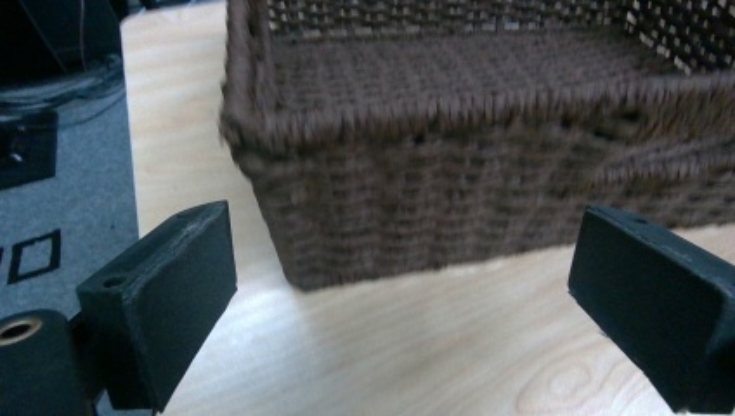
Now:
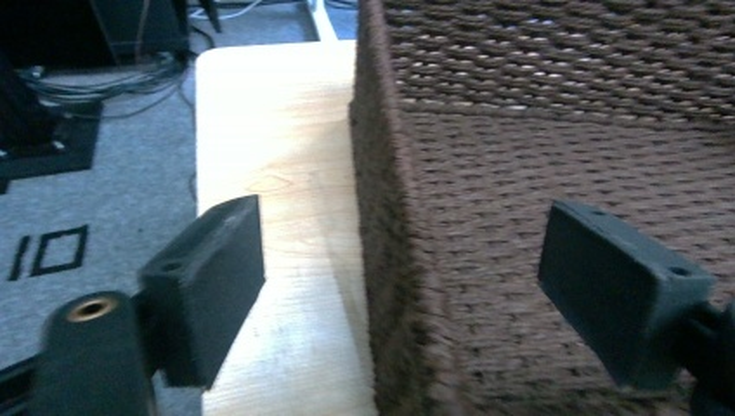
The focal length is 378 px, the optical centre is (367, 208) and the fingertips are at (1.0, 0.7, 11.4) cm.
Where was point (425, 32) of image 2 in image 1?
out of view
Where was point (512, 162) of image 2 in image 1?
[407, 71]
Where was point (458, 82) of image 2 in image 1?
[353, 8]
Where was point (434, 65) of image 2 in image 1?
out of view
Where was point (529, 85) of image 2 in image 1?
[417, 5]
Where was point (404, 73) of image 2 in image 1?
[303, 5]
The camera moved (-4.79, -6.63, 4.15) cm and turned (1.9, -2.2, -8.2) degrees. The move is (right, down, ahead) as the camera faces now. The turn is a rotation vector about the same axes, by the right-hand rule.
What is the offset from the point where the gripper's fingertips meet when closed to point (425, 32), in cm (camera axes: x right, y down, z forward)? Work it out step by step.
Same point in image 1: out of view, so can't triangulate
Depth ≈ 27.2 cm
Right of the camera = (x - centre x) · depth / focal length = (425 - 367) · 27.2 / 378 = 4.2 cm
Down from the camera = (y - centre y) · depth / focal length = (32 - 208) · 27.2 / 378 = -12.7 cm
Offset = (right, down, depth) - fingertips = (4.2, -12.7, 27.2) - (1.0, 0.7, 11.4) = (3.2, -13.4, 15.8) cm
Would the fingertips close on that exact spot? no
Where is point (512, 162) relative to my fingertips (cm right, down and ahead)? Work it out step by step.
Same point in image 1: (407, 71)
Lens distortion: small
Corrected for the turn = (407, 71) rotated by (-1.9, 2.2, 8.2) degrees = (439, 92)
Shift in x = 439 - 512 = -73 px
Pixels from centre = 439 - 367 = 72 px
Depth = (focal length · move right - pixels from centre · move ahead) / shift = (378 · (-4.79) - 72 · 4.15) / (-73) = (-1810.62 - 298.8) / (-73) = -2109.42 / (-73) = 28.9 cm
Right of the camera = (x - centre x) · depth / focal length = (512 - 367) · 28.9 / 378 = 11.1 cm
Down from the camera = (y - centre y) · depth / focal length = (162 - 208) · 28.9 / 378 = -3.5 cm
Offset = (right, down, depth) - fingertips = (11.1, -3.5, 28.9) - (1.0, 0.7, 11.4) = (10.1, -4.2, 17.5) cm
Would the fingertips close on that exact spot? no
